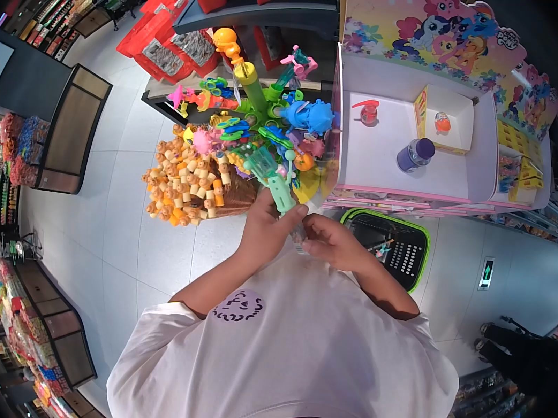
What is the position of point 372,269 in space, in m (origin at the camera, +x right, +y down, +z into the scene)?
(0.162, 0.105, 0.337)

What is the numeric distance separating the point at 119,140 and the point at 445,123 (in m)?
2.446

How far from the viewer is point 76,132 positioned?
4.638 feet

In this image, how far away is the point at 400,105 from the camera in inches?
19.58

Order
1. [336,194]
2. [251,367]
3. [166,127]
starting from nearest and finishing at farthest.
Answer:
1. [251,367]
2. [336,194]
3. [166,127]

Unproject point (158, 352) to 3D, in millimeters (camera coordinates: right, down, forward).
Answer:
(-145, 178, 188)

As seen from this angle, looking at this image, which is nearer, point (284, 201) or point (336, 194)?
point (284, 201)

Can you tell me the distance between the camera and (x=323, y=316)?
0.820 feet

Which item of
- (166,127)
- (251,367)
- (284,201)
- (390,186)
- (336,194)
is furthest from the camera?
(166,127)

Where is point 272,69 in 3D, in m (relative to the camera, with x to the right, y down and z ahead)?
(-0.016, -0.469, 0.612)

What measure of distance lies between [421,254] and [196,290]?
1086 mm

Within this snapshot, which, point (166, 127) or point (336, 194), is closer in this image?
point (336, 194)

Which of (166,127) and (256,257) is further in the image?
(166,127)

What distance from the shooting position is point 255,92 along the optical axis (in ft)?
1.380

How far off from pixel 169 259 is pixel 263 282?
1.482 m

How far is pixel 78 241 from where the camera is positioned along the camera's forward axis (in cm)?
164.4

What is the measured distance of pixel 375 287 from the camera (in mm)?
349

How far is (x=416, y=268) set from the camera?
0.934 metres

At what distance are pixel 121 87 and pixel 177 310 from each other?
9.138 ft

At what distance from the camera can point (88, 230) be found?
159.0 centimetres

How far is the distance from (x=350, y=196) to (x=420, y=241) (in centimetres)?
56.8

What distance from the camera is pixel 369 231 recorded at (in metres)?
1.322

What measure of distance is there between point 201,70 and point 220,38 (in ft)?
1.053
